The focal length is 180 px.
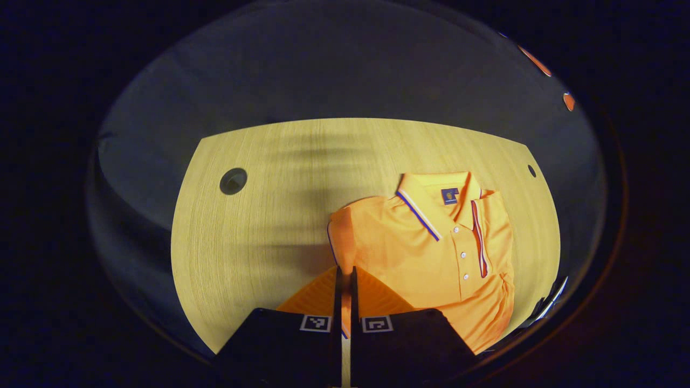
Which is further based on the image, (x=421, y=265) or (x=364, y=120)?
(x=364, y=120)

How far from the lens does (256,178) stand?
26.0cm

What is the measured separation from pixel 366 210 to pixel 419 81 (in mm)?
266

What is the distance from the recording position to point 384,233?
232 millimetres

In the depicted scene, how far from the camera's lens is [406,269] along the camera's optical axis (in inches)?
8.30

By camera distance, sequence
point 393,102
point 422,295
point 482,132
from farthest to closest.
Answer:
point 482,132 > point 393,102 > point 422,295

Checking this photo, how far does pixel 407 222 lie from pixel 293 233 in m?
0.165

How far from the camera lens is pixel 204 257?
19.3cm

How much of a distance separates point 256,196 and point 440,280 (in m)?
0.319

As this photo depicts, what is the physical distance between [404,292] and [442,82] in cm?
39.4

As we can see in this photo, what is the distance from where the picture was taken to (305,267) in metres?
0.209

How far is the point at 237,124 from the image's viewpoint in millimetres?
278

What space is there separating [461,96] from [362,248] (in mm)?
381

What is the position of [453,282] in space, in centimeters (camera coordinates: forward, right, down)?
(20.1, 17.2, 15.1)

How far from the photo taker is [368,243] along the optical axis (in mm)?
225

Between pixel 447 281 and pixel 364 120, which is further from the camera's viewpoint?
pixel 364 120

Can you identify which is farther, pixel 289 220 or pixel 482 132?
pixel 482 132

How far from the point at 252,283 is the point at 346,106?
370mm

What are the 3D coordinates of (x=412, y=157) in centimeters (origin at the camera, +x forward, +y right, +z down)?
(29.5, 12.6, -8.5)

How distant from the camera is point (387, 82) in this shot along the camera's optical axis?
0.715 feet

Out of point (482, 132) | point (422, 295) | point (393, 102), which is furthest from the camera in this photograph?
point (482, 132)

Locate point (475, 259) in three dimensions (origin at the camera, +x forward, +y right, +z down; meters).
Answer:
(0.215, 0.225, 0.120)

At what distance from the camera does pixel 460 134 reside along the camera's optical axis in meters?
0.341
